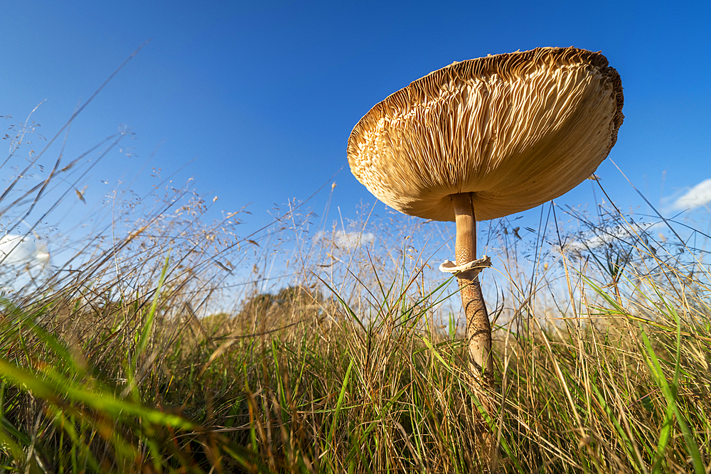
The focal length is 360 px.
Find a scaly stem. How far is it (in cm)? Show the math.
Location: (473, 292)
Opposite edges: (460, 194), (484, 383)
Span in the image = √((484 - 460)² + (383 - 194)²) = 191 px
Physical span ≈ 13.4 cm
Distance from the camera = focal length · physical span / span in the image = 360 · 13.4 / 191 = 25.3 cm
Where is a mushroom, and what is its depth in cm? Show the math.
Location: (487, 150)
Opposite edges: (413, 215), (598, 53)
Span in the image = √((598 - 413)² + (215 - 53)²) = 246 px
Physical span ≈ 16.1 cm
Distance from the camera = focal length · physical span / span in the image = 360 · 16.1 / 246 = 23.6 cm
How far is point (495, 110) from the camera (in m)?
0.22
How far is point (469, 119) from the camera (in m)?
0.22
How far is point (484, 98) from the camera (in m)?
0.21
